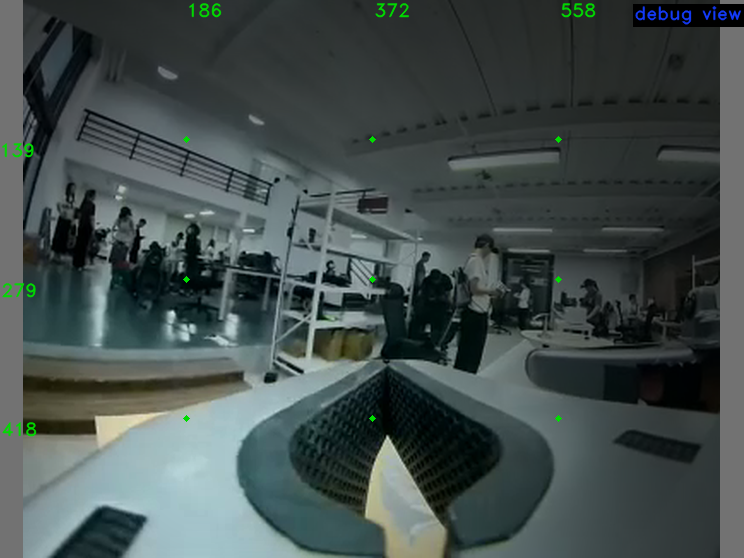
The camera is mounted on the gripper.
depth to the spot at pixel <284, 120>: 2.3 m
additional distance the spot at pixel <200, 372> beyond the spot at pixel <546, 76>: 0.6 m
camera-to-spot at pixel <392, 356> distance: 2.6 m
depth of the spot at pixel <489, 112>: 2.0 m
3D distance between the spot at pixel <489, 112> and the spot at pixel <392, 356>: 2.6 m
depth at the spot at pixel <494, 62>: 1.4 m
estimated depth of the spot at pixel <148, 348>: 1.8 m
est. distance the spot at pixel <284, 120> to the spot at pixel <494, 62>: 2.0 m
